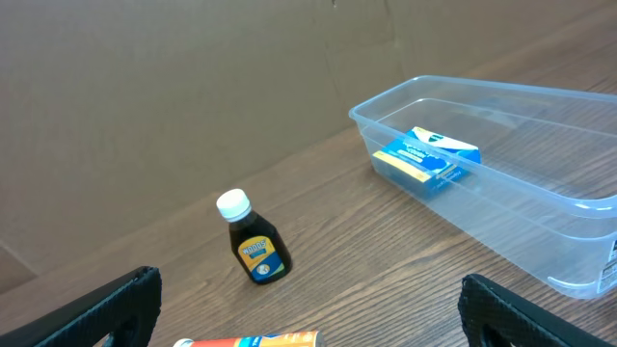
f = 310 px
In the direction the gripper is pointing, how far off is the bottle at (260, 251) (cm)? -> 18.7
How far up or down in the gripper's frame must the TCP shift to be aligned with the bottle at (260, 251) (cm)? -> down 14.3
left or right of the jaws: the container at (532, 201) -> right
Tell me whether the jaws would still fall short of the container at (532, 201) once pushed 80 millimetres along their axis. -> yes
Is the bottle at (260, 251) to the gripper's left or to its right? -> left
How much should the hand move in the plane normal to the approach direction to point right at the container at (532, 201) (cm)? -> right 14.8, then down 3.5
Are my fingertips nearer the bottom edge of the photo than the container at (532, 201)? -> yes
